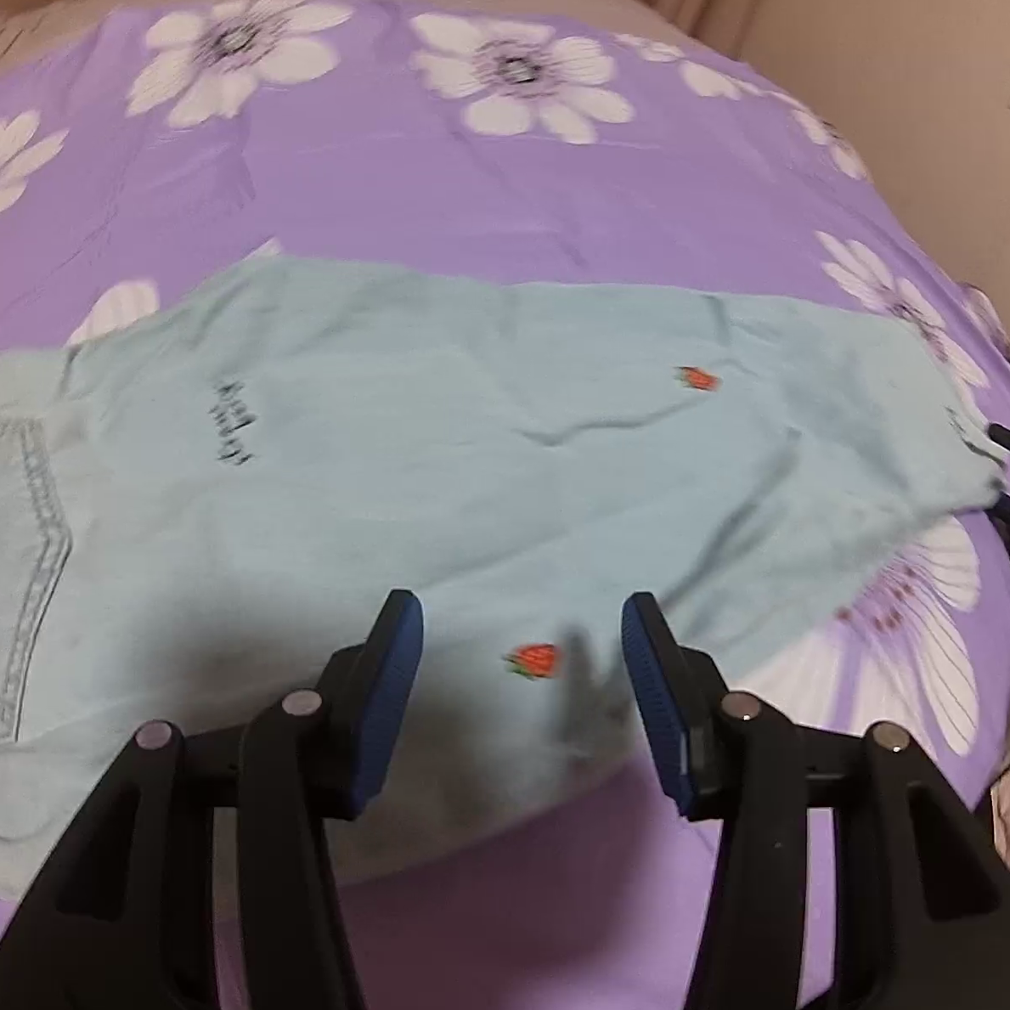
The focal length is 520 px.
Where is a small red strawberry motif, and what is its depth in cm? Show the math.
Pixel: (533, 660)
Edges: (508, 663), (559, 660)
Size in pixels = √((559 - 508)² + (663 - 660)²) = 51 px
Actual size ≈ 1.5 cm
Depth = focal length × actual size / size in pixels = 520 × 1.5 / 51 = 15.3 cm
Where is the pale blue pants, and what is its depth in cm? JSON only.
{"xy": [375, 480], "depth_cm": 16.1}
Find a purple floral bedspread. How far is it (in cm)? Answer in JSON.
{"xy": [442, 174], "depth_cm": 29.2}
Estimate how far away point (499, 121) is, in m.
0.365
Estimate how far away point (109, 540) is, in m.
0.124
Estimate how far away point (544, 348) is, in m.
0.214
